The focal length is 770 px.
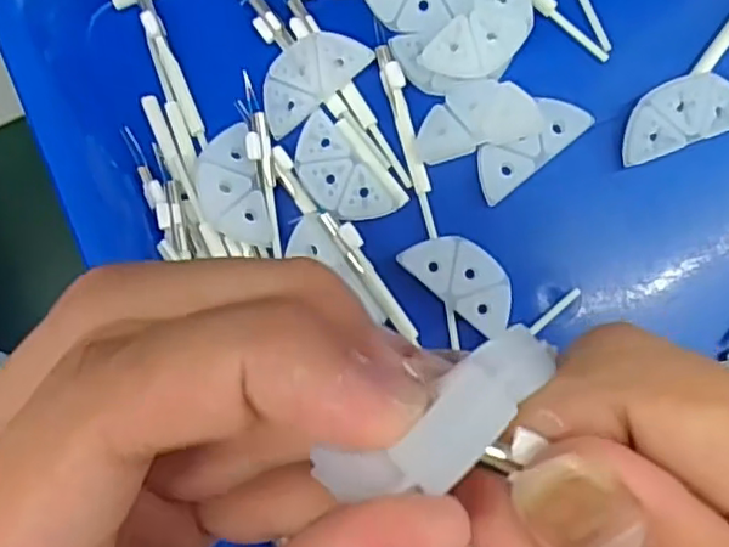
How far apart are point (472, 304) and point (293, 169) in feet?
0.230

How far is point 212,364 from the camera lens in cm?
9.7

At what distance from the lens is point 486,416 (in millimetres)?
102

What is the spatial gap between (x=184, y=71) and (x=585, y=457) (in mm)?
196

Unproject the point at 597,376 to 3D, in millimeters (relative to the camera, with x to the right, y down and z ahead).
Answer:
(33, 15, 109)

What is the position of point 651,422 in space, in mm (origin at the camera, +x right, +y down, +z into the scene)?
(39, 20, 105)

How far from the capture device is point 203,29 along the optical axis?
0.819 ft

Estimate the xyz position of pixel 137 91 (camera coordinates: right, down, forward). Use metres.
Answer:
(-0.074, -0.059, 0.249)

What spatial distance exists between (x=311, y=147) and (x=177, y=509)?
0.133 m

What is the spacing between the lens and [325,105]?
243mm

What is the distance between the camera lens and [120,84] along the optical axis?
9.80 inches

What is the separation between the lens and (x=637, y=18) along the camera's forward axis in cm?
23.9

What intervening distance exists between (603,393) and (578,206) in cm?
14.4

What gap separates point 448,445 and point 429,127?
0.498ft

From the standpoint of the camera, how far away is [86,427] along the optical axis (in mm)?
97

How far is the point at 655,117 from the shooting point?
22.9 cm

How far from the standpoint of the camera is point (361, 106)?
0.802ft

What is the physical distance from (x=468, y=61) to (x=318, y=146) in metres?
0.053
